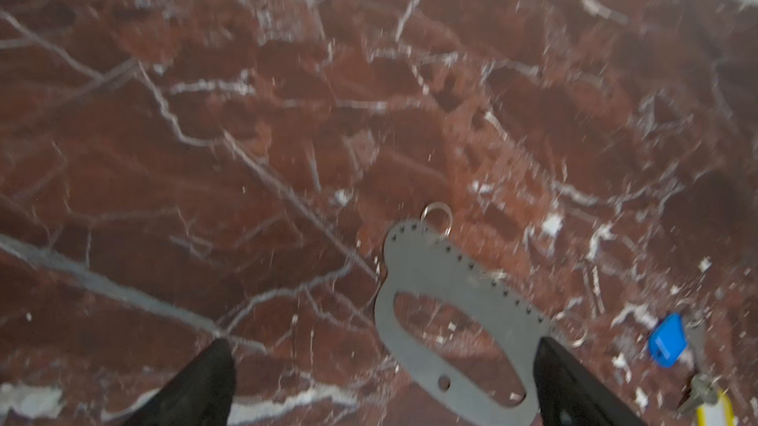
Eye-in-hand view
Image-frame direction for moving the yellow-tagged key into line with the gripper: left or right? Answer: left
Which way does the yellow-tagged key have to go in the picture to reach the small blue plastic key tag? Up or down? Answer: up
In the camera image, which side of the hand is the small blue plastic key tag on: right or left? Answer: right
